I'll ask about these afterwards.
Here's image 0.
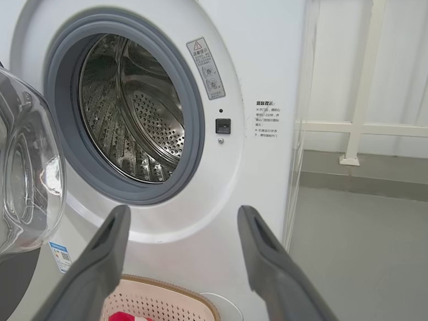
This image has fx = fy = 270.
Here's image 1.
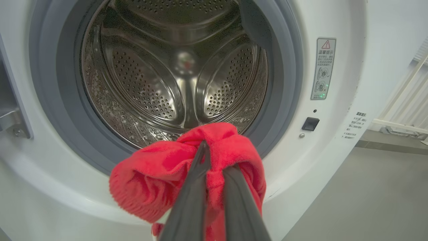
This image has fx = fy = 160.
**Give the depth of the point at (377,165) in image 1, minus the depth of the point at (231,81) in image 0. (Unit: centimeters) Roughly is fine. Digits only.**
85

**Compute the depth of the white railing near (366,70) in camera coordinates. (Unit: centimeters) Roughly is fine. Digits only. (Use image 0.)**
112

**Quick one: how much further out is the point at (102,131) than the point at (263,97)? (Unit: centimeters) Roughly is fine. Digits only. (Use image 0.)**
40

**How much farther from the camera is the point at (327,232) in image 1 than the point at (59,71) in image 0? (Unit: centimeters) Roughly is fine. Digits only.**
19

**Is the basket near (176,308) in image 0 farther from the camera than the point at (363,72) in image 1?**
Yes

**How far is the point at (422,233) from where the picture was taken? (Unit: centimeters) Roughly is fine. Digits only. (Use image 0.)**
93

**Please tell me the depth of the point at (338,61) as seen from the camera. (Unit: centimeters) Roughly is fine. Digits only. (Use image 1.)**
20

